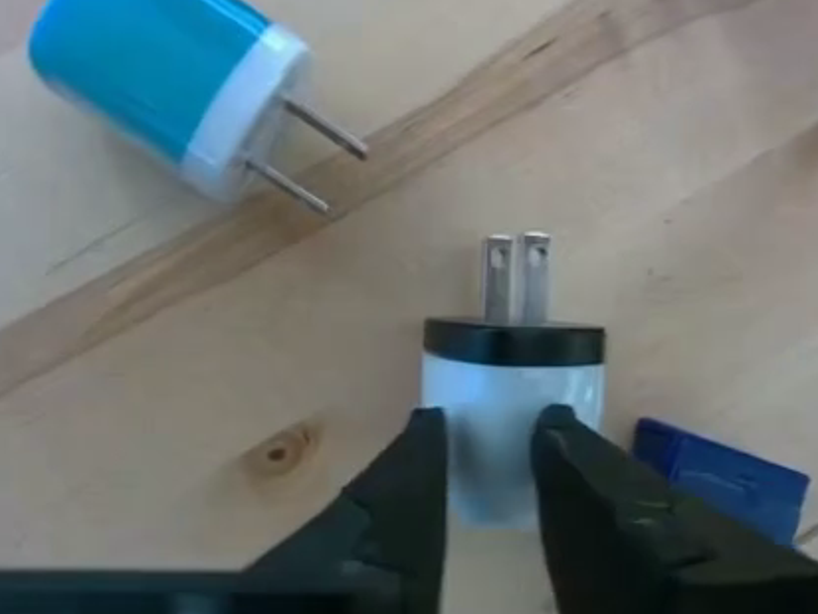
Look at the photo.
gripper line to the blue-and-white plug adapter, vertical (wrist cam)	Up 59 mm
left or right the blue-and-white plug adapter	Left
